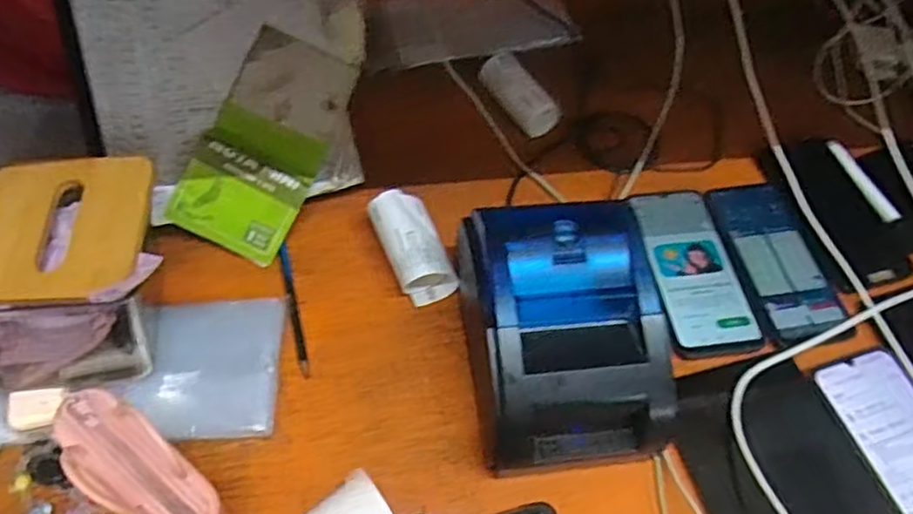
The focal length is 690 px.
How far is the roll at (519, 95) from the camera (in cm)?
67.1
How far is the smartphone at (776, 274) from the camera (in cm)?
59.8
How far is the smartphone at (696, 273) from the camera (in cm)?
58.3
